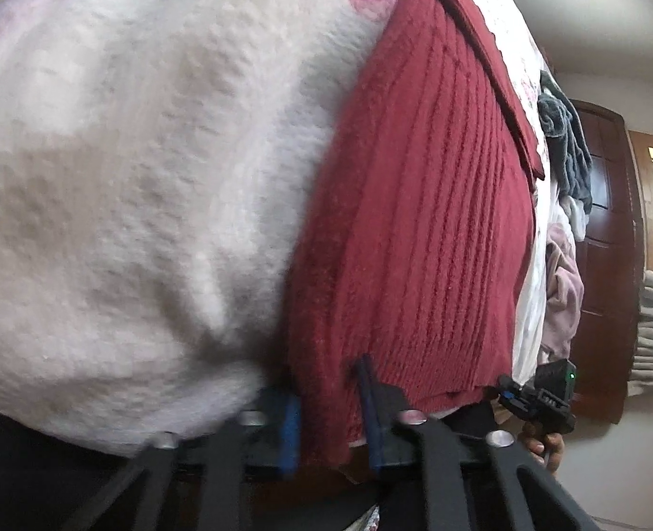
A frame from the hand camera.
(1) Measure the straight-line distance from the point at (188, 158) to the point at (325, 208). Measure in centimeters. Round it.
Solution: Roughly 5cm
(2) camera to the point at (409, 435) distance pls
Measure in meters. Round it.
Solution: Roughly 0.07m
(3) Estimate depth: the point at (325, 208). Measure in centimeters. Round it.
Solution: Roughly 11cm
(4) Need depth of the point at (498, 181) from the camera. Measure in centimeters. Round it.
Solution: Roughly 25cm
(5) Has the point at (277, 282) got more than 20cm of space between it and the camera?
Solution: No
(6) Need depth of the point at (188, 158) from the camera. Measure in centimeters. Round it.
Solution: Roughly 7cm
